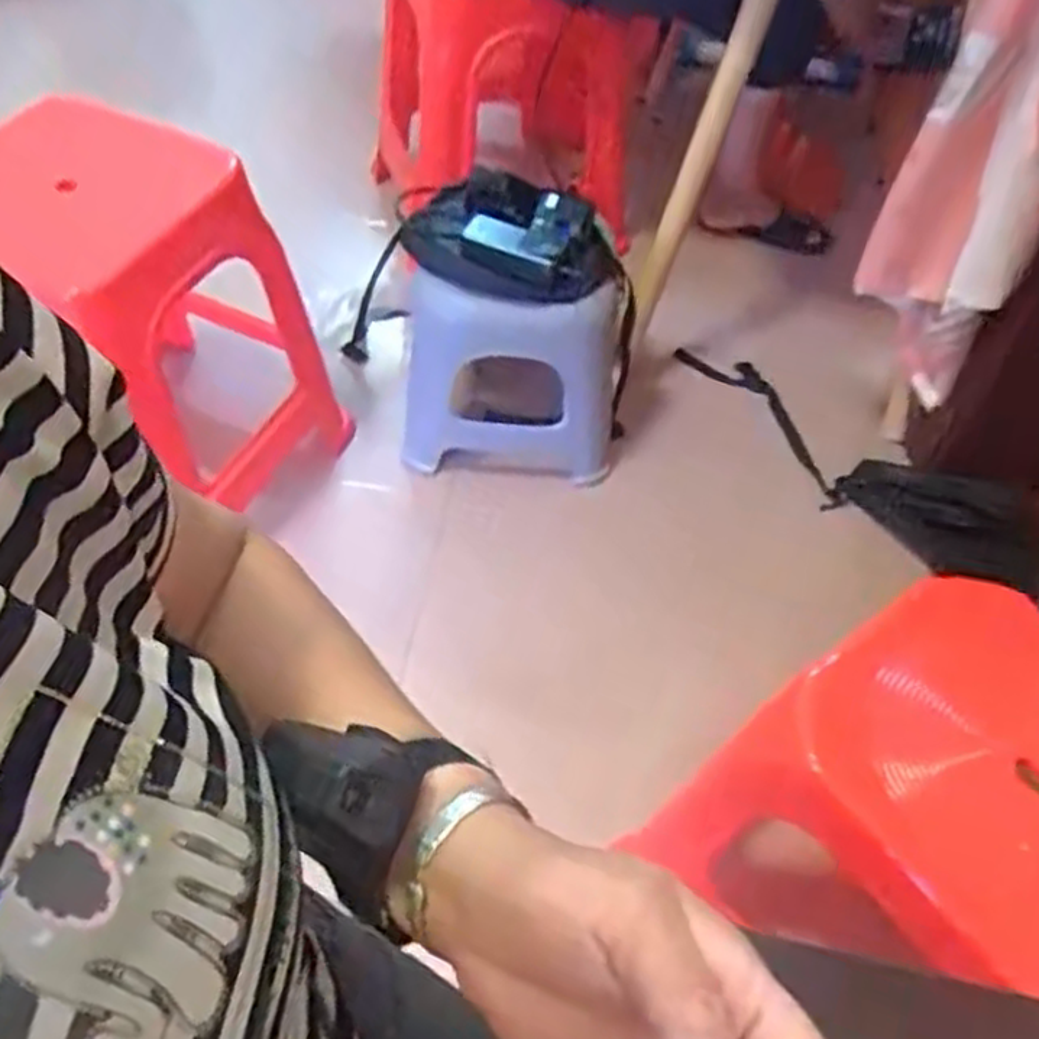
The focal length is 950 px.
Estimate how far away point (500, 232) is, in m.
1.214
